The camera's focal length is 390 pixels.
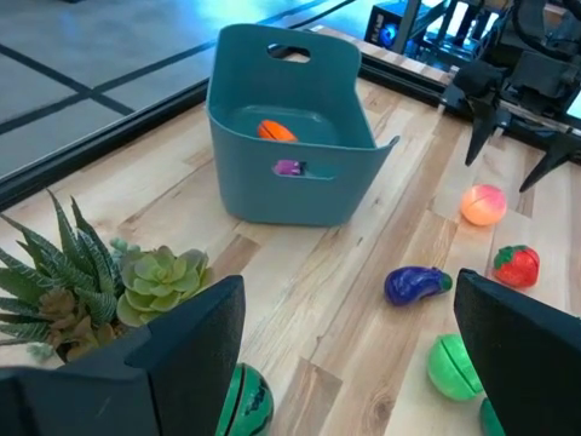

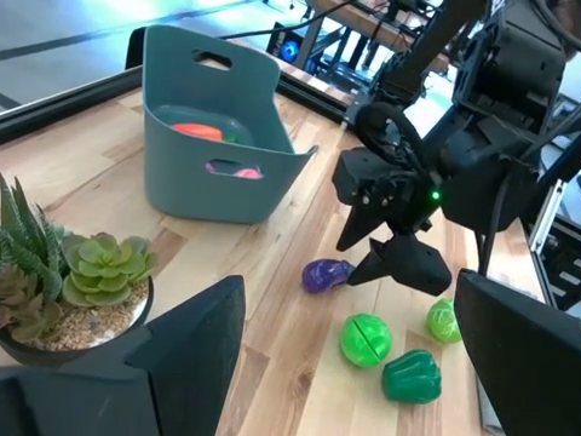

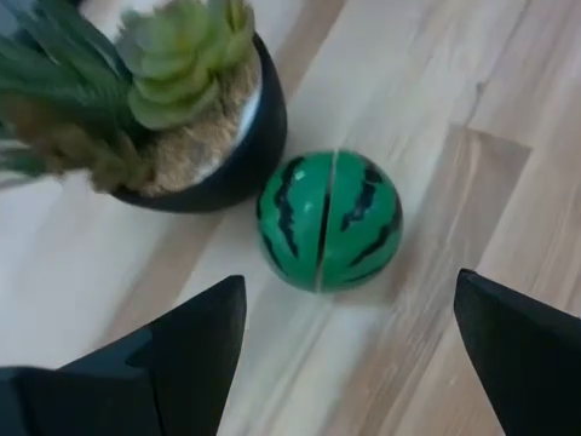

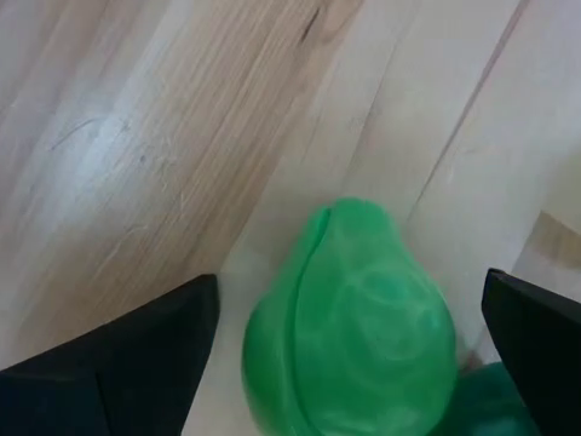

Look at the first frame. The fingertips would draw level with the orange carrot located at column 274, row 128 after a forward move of 42.6 cm.
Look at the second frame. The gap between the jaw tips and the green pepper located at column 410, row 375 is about 29.6 cm.
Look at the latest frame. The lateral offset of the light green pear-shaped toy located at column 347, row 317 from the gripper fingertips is 0.3 cm to the left.
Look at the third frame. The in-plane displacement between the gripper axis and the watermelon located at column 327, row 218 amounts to 0.4 cm to the left and 0.8 cm up.
